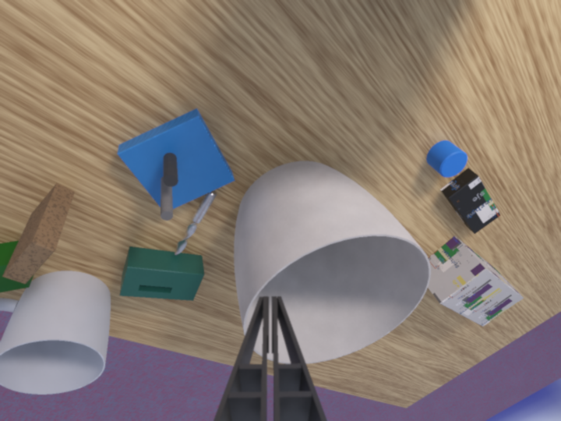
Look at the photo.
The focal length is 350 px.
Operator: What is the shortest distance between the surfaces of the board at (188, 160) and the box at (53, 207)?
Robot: 0.05 meters
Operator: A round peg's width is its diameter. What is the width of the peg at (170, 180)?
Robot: 0.01 meters
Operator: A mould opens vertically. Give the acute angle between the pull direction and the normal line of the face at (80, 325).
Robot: 90 degrees
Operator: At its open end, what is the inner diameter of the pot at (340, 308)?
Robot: 0.13 meters
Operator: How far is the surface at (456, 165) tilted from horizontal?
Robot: 0 degrees
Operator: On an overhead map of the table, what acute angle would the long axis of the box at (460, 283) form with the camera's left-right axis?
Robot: 41 degrees
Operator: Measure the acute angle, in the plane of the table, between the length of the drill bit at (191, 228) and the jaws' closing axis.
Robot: 58 degrees
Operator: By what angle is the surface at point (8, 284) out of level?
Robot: 0 degrees
